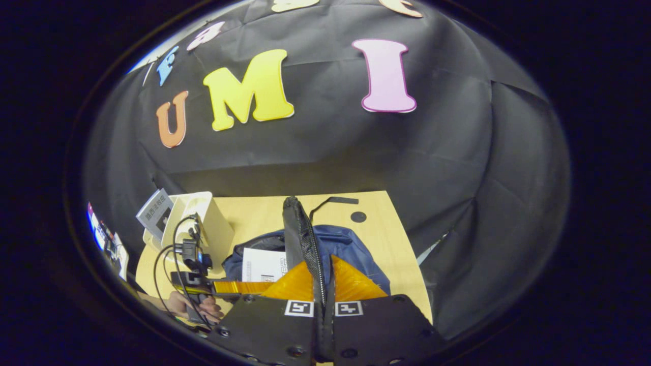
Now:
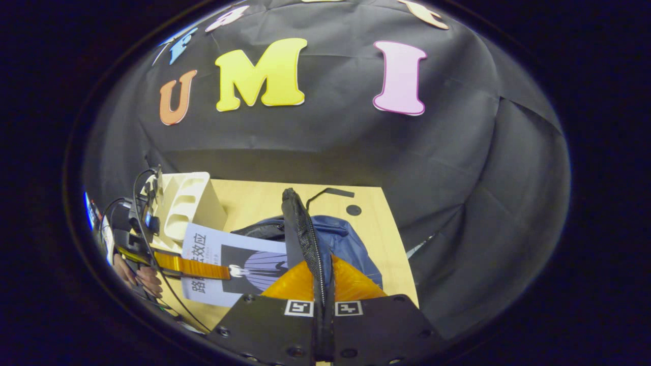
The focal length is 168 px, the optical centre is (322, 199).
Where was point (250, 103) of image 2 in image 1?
[243, 121]
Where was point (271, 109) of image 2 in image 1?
[264, 124]
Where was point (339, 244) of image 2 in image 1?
[343, 252]
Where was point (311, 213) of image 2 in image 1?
[314, 223]
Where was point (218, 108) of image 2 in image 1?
[214, 127]
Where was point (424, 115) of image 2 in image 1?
[417, 111]
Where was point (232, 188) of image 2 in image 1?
[238, 205]
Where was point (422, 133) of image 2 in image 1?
[419, 130]
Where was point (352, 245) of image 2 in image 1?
[357, 252]
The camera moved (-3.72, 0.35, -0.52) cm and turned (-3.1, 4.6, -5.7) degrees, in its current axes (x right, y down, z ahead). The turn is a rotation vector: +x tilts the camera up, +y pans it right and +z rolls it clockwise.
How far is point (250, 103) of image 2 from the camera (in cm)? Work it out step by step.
Match in image 1: (243, 121)
Lens distortion: too large to triangulate
Depth by eye ≈ 46.7 cm
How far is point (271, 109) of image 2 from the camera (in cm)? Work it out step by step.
Match in image 1: (264, 124)
Lens distortion: too large to triangulate
Depth by eye ≈ 48.0 cm
